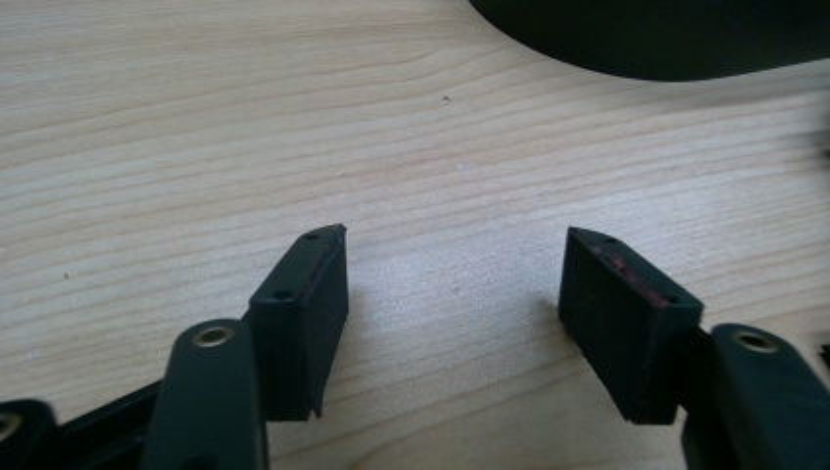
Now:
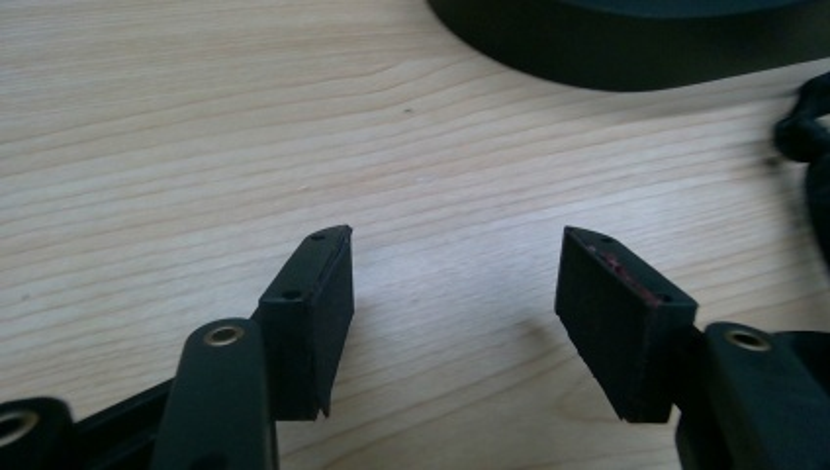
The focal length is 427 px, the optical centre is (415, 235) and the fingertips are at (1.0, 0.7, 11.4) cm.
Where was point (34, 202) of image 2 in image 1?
[74, 184]
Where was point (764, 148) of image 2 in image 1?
[823, 139]
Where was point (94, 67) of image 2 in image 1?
[133, 53]
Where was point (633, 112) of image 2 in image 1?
[680, 102]
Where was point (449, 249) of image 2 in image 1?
[491, 237]
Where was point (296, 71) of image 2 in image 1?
[332, 58]
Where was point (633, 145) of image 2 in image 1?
[681, 135]
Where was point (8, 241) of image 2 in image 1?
[50, 221]
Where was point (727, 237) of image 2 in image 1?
[785, 231]
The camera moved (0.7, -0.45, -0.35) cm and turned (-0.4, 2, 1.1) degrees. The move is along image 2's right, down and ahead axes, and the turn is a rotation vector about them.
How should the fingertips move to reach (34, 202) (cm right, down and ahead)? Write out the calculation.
In image 1: (74, 184)
Lens distortion: small
With the camera's turn undone = (74, 184) rotated by (0.4, -2, -1.1) degrees = (48, 186)
Disparity in y = 186 − 202 = -16 px
Pixels from centre = 186 − 235 = -49 px
Depth = (focal length × move down − pixels from centre × move ahead) / disparity = (427 × (-0.45) − (-49) × (-0.35)) / (-16) = (-192.15 − 17.15) / (-16) = -209.3 / (-16) = 13.1 cm
Right of the camera = (x − centre x) × depth / focal length = (34 − 415) × 13.1 / 427 = -11.7 cm
Down from the camera = (y − centre y) × depth / focal length = (202 − 235) × 13.1 / 427 = -1.0 cm
Offset = (right, down, depth) − fingertips = (-11.7, -1.0, 13.1) − (1.0, 0.7, 11.4) = (-12.7, -1.7, 1.7) cm
Between the fingers? no
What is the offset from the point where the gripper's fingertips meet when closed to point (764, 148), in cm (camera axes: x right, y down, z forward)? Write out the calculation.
In image 1: (823, 139)
Lens distortion: small
With the camera's turn undone = (823, 139) rotated by (0.4, -2, -1.1) degrees = (794, 132)
Disparity in x = 794 − 764 = 30 px
Pixels from centre = 794 − 415 = 379 px
Depth = (focal length × move right − pixels from centre × move ahead) / disparity = (427 × 0.7 − 379 × (-0.35)) / 30 = (298.9 − (-132.65)) / 30 = 431.55 / 30 = 14.4 cm
Right of the camera = (x − centre x) × depth / focal length = (764 − 415) × 14.4 / 427 = 11.8 cm
Down from the camera = (y − centre y) × depth / focal length = (148 − 235) × 14.4 / 427 = -2.9 cm
Offset = (right, down, depth) − fingertips = (11.8, -2.9, 14.4) − (1.0, 0.7, 11.4) = (10.8, -3.6, 3.0) cm
Between the fingers? no
